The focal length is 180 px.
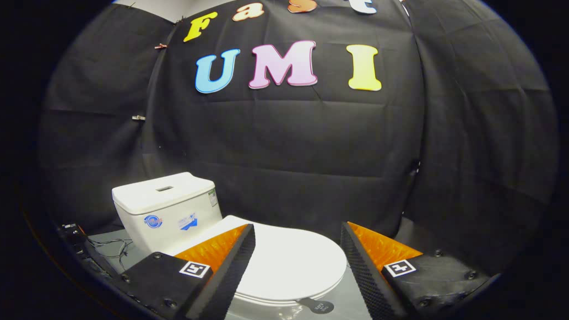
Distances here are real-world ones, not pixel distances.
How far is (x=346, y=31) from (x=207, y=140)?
114.8 cm

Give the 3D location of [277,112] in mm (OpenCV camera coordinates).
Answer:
(-38, -285, 906)

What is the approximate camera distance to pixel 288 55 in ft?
2.702

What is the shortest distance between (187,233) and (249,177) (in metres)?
0.605

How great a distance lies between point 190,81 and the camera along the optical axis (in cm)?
101.6

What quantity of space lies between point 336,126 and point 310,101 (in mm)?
197

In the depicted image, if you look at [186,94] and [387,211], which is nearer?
[387,211]

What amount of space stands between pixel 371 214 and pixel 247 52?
4.429ft

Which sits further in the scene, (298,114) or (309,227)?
(309,227)

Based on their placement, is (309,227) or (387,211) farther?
(309,227)

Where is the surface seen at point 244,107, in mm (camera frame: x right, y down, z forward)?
(-234, -339, 951)

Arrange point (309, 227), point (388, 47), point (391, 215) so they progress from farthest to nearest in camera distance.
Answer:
point (309, 227) → point (391, 215) → point (388, 47)

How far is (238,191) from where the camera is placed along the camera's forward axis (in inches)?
42.69

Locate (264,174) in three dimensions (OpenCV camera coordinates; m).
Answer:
(-0.117, 0.098, 1.008)

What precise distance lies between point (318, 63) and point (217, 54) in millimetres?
694

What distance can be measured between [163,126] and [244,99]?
770mm

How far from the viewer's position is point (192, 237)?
1.577ft

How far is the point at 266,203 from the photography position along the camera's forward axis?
1.049 metres

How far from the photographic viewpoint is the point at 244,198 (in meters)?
1.083

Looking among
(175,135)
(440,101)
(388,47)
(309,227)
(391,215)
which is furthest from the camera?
(175,135)

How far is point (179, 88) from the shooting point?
3.442ft

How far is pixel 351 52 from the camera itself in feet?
2.397

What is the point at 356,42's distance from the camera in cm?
70.7
